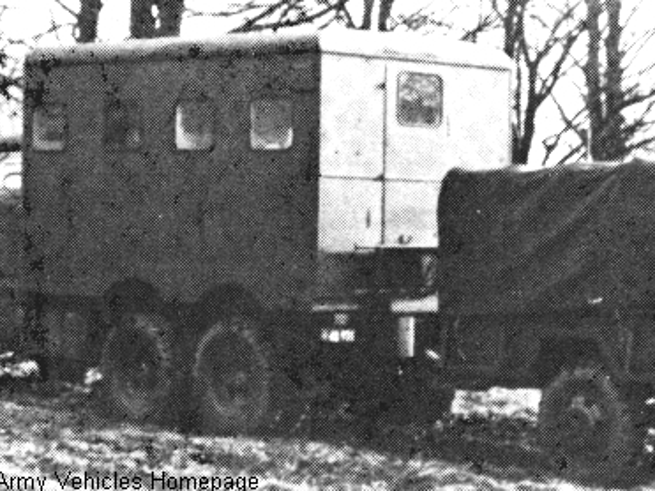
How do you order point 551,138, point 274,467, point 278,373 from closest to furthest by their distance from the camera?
point 274,467 < point 278,373 < point 551,138

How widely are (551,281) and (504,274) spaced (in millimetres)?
458

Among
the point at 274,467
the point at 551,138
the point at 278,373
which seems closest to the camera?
the point at 274,467

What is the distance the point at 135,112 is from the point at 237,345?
227 centimetres

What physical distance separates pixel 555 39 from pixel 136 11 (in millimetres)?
5178

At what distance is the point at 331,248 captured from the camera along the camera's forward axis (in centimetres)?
1338

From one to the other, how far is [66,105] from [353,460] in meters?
4.87

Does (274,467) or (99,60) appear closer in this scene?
(274,467)

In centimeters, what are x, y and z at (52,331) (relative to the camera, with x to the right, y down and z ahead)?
(-250, 78, 1585)

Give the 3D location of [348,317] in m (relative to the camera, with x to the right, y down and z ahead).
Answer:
(0.16, 0.56, 13.51)

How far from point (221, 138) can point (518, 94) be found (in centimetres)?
358

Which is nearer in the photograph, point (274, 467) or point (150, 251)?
point (274, 467)

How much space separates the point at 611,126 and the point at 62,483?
27.3 feet

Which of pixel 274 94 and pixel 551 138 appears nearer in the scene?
pixel 274 94

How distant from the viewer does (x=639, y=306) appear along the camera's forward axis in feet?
38.0

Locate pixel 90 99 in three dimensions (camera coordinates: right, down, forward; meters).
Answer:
(-2.07, -1.28, 15.25)

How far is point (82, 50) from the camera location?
15.2 meters

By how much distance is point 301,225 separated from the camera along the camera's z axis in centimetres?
1345

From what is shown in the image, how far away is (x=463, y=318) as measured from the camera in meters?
12.8

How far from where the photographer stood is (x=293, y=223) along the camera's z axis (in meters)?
13.5

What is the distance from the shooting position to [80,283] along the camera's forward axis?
603 inches

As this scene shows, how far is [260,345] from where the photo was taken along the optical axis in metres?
13.9

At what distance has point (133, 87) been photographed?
48.7 ft
